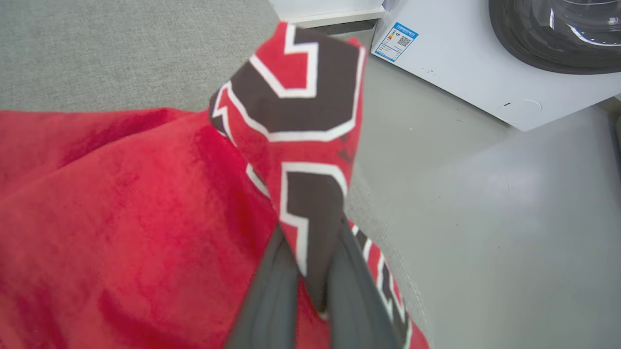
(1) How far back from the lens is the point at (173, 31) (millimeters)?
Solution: Roughly 176 millimeters.
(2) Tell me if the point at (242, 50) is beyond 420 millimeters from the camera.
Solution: No
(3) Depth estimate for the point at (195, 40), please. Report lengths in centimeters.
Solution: The depth is 18.0 centimeters.
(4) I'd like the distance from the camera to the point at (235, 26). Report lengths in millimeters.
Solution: Its depth is about 199 millimeters.
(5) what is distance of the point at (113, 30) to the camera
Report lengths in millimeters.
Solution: Estimated at 162 millimeters.
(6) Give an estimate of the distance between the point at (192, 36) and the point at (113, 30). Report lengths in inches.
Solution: Close to 2.0 inches.
